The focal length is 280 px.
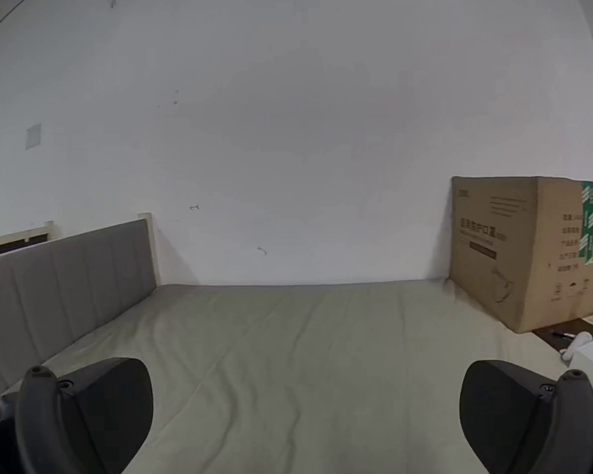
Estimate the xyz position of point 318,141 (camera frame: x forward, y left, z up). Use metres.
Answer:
(1.221, -0.097, 0.439)

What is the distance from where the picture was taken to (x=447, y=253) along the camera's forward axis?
1258 mm

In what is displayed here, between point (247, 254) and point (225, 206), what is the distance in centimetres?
25.7

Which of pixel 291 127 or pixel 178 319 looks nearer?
pixel 178 319

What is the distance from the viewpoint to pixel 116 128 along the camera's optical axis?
4.228 ft

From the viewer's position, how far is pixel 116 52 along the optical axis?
3.946 feet

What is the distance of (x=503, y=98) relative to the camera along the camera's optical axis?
1059mm

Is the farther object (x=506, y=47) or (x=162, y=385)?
(x=506, y=47)

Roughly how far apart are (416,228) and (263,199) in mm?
747

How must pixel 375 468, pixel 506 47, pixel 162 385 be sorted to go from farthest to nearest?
pixel 506 47, pixel 162 385, pixel 375 468

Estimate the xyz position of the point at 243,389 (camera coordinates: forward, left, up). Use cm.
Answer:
(59.6, 12.8, -36.5)

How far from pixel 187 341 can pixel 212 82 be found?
1168 millimetres

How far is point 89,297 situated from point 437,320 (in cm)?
126.3

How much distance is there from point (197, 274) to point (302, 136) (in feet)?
2.843

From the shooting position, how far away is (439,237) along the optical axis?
4.096 feet

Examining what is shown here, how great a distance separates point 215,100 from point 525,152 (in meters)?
1.631

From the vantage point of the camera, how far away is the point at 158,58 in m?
1.198

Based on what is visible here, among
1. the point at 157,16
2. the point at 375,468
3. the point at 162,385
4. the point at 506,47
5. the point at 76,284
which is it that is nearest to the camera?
the point at 375,468

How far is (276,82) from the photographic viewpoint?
3.882ft

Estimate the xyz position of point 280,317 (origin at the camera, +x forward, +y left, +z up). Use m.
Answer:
(0.982, 0.058, -0.291)

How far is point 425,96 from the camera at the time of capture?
112.5 cm

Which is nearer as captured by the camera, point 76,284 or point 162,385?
point 162,385

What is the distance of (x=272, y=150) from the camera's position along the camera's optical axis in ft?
4.091
